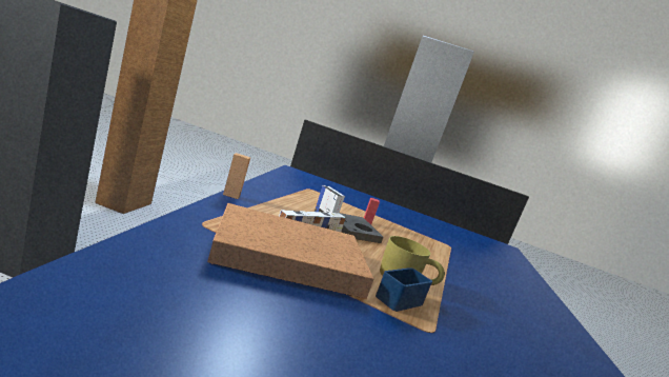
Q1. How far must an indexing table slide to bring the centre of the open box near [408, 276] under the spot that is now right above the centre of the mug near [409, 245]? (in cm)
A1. ~8.5 cm

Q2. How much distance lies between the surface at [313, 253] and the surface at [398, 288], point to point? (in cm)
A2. ~12.6 cm

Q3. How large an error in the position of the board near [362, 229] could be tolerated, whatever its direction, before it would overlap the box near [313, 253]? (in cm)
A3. ~7.2 cm

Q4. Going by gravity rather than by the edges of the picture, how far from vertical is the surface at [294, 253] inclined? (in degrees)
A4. ~89 deg

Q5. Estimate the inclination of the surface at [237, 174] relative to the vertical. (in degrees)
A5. ~0 deg

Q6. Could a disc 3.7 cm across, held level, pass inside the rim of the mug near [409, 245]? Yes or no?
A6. yes

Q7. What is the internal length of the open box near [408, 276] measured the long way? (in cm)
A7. ~6.7 cm

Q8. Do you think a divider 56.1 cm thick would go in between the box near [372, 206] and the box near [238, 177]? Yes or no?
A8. no

